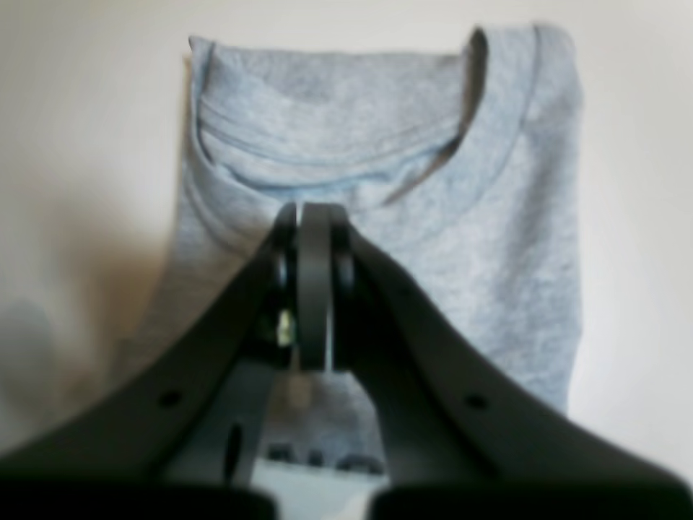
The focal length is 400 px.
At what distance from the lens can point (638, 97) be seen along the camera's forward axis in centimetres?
21.2

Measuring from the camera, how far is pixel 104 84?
212 millimetres

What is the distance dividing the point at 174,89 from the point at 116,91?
3.3cm

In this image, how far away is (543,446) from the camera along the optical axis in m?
0.050

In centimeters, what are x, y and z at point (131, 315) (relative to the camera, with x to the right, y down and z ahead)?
(-11.2, 2.9, 19.8)

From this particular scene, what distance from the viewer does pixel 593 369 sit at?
19.8cm

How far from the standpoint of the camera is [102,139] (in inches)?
8.19

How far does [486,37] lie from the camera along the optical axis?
0.208m

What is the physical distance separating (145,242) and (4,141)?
0.103 m

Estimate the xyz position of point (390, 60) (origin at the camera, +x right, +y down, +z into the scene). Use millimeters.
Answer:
(23, -106, 211)

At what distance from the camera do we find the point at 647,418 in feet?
0.643

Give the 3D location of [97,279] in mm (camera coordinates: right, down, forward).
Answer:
(-131, 10, 200)

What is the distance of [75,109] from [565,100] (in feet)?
0.858

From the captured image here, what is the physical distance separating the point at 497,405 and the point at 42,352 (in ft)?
0.748

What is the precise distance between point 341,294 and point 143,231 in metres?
0.155

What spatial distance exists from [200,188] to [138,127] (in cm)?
5.4

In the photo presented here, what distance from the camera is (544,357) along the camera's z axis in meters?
0.189

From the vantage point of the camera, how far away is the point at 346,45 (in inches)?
8.48
